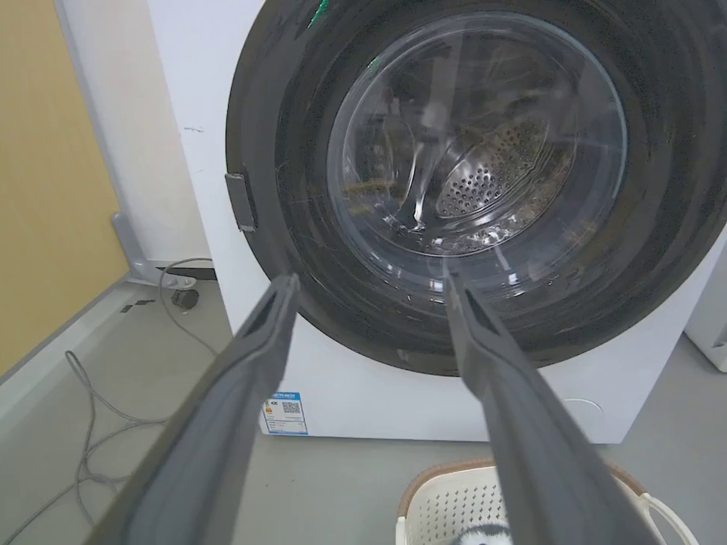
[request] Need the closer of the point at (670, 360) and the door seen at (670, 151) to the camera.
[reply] door seen at (670, 151)
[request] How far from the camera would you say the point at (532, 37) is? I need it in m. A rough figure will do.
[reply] 0.32
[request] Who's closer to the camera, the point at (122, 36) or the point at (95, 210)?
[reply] point at (122, 36)
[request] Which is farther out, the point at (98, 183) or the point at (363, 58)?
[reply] point at (98, 183)
